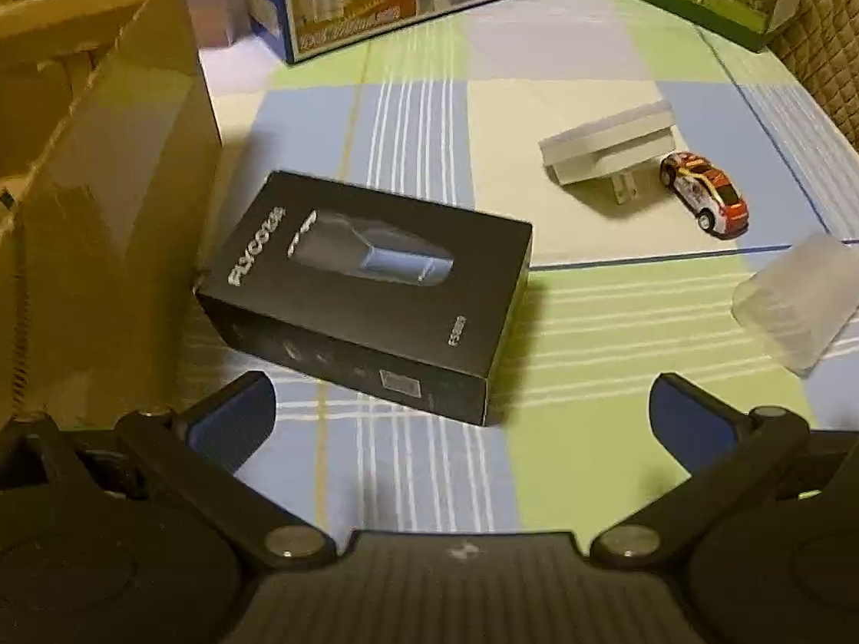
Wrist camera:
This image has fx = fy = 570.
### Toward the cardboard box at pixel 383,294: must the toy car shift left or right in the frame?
Left.

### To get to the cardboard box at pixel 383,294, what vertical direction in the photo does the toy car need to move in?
Down.

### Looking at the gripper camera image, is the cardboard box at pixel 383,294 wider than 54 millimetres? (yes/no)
Yes.

